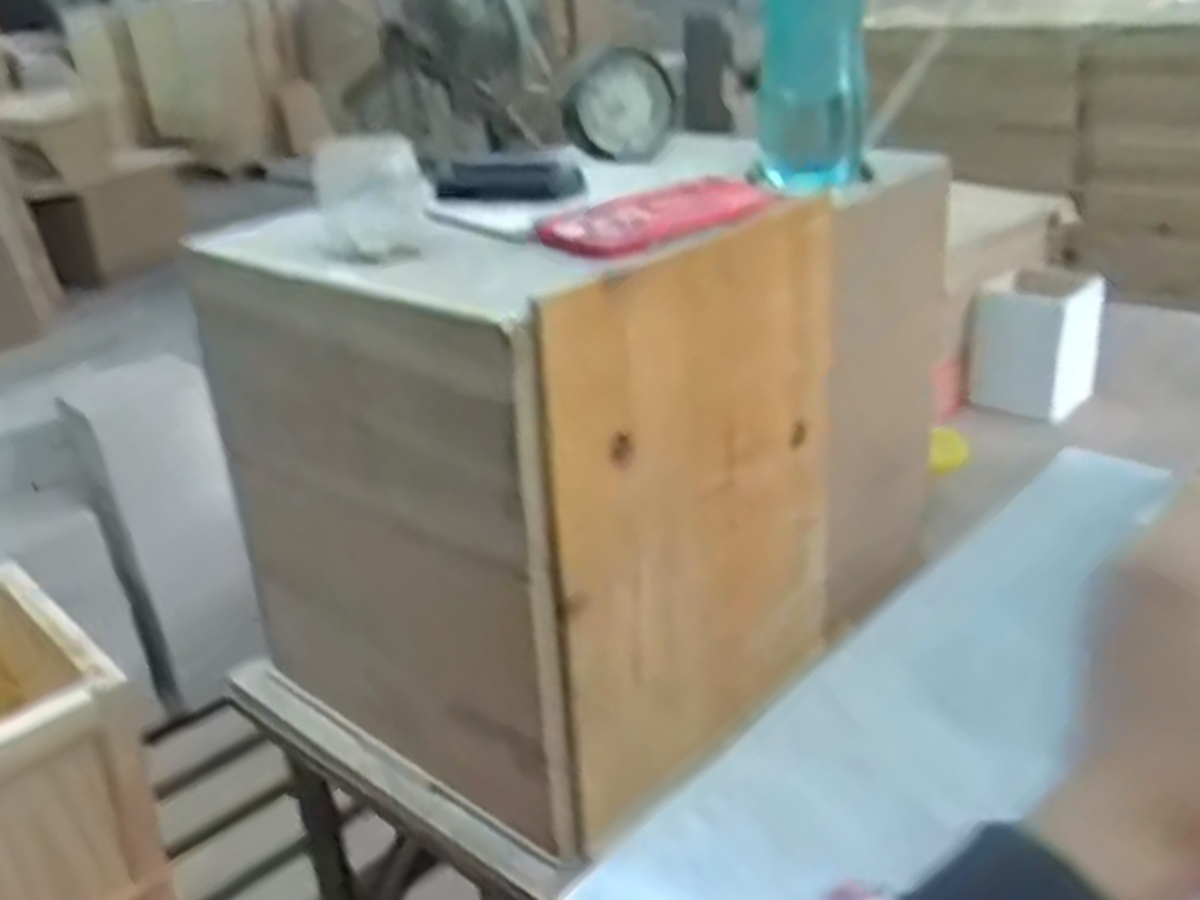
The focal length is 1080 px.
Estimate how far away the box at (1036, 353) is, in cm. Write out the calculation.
Opposite edges: (1043, 266), (1044, 421)
Physical span ≈ 17.8 cm
Span in the image = √((1044 - 1043)² + (421 - 266)²) = 155 px
Depth = focal length · physical span / span in the image = 1080 · 17.8 / 155 = 124.0 cm
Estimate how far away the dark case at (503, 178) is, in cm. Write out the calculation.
Opposite edges: (432, 178), (584, 178)
Physical span ≈ 11.0 cm
Span in the image = 584 - 432 = 152 px
Depth = focal length · physical span / span in the image = 1080 · 11.0 / 152 = 78.2 cm
